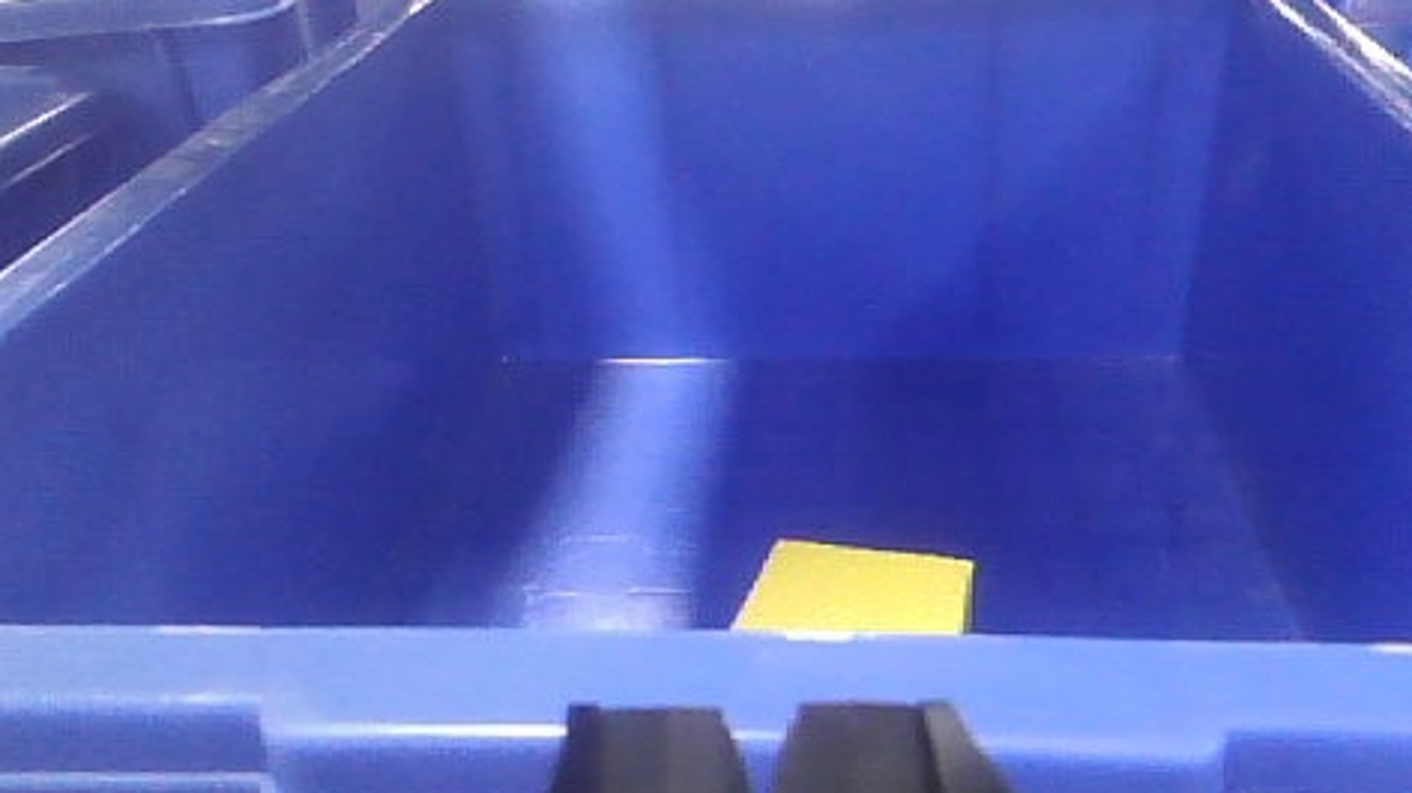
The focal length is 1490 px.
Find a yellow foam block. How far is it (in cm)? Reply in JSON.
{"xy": [812, 585], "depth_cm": 37.9}
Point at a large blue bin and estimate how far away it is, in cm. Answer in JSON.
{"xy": [566, 300], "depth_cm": 66.0}
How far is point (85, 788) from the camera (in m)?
0.20
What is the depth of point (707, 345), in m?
0.66
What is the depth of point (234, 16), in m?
0.51
